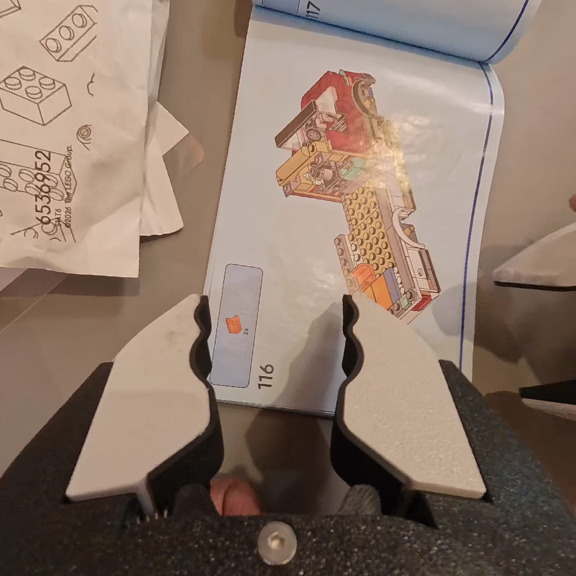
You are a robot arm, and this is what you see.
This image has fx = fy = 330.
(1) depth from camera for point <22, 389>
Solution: 0.129 m
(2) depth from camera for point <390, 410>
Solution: 0.074 m
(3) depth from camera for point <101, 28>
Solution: 0.124 m
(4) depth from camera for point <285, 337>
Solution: 0.148 m
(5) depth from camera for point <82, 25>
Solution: 0.122 m
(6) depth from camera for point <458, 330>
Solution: 0.161 m
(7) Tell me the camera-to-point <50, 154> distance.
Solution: 0.116 m
